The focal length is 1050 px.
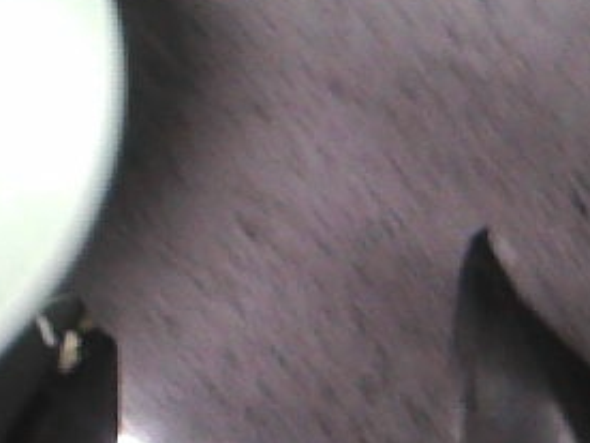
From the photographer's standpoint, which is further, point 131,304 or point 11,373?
point 131,304

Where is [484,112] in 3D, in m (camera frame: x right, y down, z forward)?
(0.045, -0.026, 0.250)

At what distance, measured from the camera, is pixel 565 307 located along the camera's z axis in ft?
0.800

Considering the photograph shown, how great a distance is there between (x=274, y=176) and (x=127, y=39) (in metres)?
0.051

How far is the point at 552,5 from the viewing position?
252 millimetres

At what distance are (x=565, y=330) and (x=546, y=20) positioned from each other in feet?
0.237

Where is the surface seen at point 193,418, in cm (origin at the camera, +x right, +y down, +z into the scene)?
(-2.3, 4.4, 24.6)

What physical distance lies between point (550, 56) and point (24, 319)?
135mm

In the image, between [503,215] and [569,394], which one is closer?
[569,394]

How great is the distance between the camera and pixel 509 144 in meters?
0.249

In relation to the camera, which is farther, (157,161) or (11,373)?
(157,161)

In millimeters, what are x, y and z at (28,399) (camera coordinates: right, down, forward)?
(-23, 15, 92)

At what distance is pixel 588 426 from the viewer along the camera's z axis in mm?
86

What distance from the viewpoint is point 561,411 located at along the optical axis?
8.8 cm

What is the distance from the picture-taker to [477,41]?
0.252 meters

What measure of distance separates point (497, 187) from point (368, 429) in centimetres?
6.2

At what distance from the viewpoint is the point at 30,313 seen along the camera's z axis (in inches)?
7.90

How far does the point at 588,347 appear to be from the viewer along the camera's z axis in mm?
243

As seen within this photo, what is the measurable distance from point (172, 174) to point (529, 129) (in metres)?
0.085

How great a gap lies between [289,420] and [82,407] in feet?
0.507

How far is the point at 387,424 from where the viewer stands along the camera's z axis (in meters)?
0.243
